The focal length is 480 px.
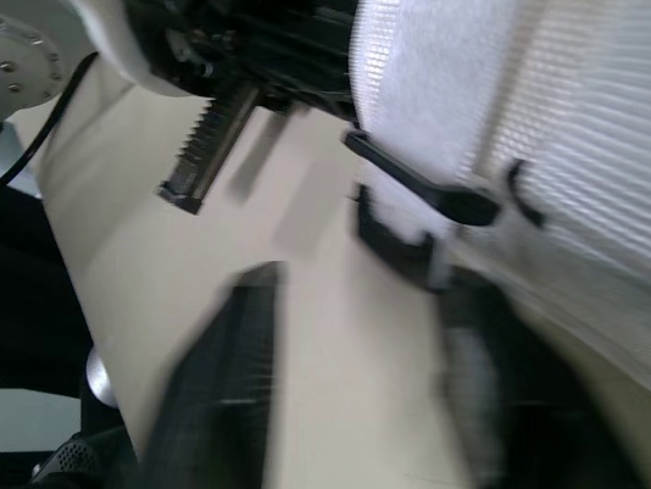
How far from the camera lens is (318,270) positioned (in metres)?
0.17

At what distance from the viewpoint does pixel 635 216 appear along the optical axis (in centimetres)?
6.7

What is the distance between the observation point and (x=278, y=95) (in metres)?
0.15

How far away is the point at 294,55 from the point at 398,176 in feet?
0.17

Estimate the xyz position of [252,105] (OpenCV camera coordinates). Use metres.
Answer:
(-0.023, -0.045, 0.153)

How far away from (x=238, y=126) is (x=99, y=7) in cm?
5.0

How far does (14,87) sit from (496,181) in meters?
0.21

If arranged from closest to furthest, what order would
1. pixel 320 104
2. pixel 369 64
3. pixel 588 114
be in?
1. pixel 588 114
2. pixel 369 64
3. pixel 320 104

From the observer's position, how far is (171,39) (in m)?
0.14

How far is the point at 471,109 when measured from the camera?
0.08 m

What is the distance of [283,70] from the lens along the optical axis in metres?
0.12

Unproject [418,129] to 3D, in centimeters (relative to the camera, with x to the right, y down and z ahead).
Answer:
(1.8, -2.1, 8.9)

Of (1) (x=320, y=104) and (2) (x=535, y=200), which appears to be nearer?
(2) (x=535, y=200)

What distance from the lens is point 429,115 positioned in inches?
3.39

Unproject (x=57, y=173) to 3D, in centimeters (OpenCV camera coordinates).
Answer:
(-17.0, -4.5, 29.6)

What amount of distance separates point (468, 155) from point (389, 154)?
0.02m

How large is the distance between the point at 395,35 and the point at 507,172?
3.3 centimetres

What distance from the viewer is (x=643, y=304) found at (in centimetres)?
7.3

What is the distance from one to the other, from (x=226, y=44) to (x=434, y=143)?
72 mm

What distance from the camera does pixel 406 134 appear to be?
9.2 cm

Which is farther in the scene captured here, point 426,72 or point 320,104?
point 320,104

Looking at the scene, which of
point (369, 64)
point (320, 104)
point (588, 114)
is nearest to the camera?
point (588, 114)
